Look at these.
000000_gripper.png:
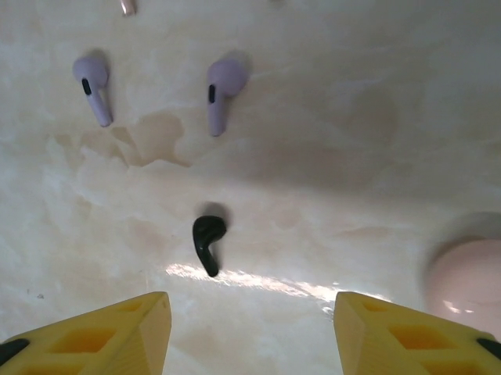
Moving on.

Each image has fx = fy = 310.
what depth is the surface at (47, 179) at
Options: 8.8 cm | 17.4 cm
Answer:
17.4 cm
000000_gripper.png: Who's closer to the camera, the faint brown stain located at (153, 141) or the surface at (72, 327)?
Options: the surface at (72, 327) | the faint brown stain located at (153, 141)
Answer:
the surface at (72, 327)
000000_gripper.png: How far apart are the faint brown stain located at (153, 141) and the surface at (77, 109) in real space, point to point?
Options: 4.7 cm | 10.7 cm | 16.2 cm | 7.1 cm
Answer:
4.7 cm
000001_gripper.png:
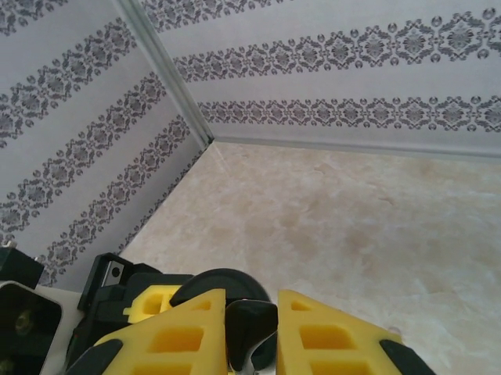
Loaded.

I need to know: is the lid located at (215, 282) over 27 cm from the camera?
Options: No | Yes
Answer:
No
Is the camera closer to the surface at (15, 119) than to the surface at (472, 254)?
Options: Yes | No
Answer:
No
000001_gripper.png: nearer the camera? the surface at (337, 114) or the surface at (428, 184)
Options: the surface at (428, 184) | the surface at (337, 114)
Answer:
the surface at (428, 184)
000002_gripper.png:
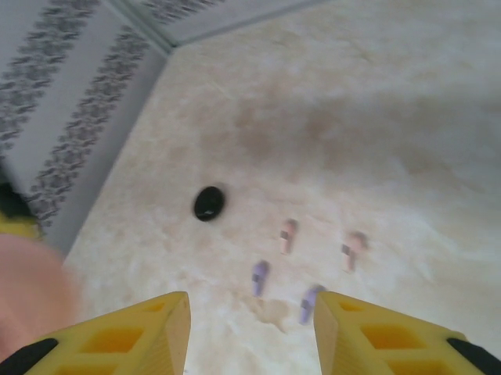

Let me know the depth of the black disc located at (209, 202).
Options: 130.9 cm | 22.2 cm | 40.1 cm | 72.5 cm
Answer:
40.1 cm
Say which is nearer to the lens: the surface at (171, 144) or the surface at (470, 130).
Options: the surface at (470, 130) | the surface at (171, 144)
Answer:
the surface at (470, 130)
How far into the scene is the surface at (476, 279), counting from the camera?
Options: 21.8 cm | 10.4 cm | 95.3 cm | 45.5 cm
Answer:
21.8 cm
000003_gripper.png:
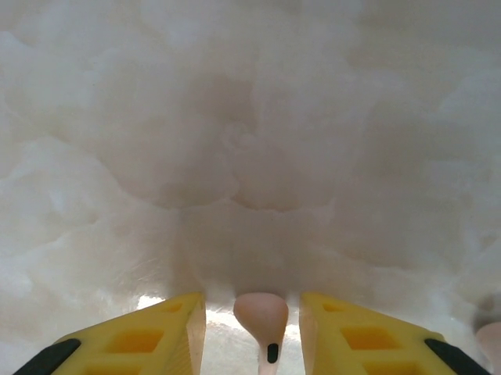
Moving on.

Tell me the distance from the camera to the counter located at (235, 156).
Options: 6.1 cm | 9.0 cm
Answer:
9.0 cm
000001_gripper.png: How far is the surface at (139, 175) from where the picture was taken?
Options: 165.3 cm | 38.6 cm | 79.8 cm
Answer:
79.8 cm
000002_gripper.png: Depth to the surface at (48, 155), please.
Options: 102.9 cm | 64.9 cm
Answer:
64.9 cm
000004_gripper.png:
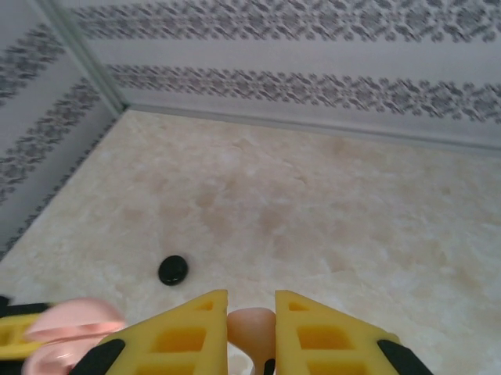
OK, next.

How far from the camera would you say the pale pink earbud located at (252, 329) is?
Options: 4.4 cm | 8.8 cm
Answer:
8.8 cm
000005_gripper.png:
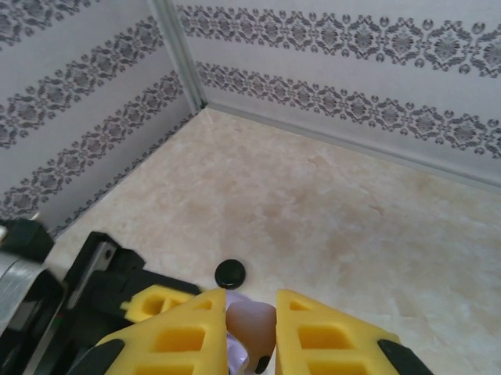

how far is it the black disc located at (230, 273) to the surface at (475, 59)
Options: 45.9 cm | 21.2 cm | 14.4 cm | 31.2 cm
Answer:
45.9 cm
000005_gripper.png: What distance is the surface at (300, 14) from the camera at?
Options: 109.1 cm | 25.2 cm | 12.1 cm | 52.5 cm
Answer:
52.5 cm
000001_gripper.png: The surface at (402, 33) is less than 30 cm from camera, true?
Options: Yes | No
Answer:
No
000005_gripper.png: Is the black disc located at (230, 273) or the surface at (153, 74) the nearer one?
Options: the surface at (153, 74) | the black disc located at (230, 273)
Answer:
the black disc located at (230, 273)
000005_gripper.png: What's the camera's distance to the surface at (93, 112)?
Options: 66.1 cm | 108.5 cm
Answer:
66.1 cm
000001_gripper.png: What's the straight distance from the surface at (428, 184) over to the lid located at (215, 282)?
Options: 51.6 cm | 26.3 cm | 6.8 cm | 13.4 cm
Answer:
51.6 cm
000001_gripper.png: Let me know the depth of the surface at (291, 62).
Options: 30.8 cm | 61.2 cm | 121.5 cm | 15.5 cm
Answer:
61.2 cm
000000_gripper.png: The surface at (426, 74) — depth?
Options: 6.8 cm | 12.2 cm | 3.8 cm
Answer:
12.2 cm
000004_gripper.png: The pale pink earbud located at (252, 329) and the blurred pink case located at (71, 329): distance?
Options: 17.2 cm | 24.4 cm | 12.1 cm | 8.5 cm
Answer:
12.1 cm
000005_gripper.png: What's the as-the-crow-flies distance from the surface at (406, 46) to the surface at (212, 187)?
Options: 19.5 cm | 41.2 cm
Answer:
41.2 cm
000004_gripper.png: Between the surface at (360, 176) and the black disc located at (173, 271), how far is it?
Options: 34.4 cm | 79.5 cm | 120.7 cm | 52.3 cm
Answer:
34.4 cm
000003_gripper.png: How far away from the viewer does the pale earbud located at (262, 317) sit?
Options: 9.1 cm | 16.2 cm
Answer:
9.1 cm
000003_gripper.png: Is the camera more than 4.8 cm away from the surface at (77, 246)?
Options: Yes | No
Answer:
Yes
